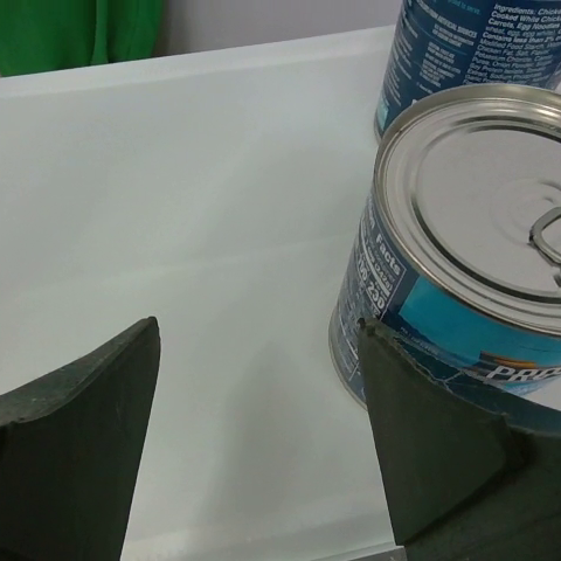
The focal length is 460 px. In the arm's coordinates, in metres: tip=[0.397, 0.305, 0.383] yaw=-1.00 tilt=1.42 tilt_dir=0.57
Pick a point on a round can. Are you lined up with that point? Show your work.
Round can: pixel (494, 250)
Going straight down, the gripper lands at: (259, 390)
Offset right in the image ~ 0.060 m
Offset up in the image ~ 0.003 m
Image right, in the arm's axes = (cos(yaw), sin(yaw)) = (cos(-1.00), sin(-1.00)) = (0.540, -0.841)
Image up, in the arm's axes = (-sin(yaw), cos(yaw)) = (0.841, 0.540)
Move = offset right * image right + offset up * image up = 0.060 * (0.540, -0.841) + 0.003 * (0.841, 0.540) = (0.035, -0.049) m
Goal = tip + move = (0.397, 0.305) + (0.035, -0.049) = (0.432, 0.256) m
Distance to move = sqrt(0.035**2 + (-0.049)**2) = 0.060 m
Lined up (within 0.02 m)? 0.060 >= 0.02, so no
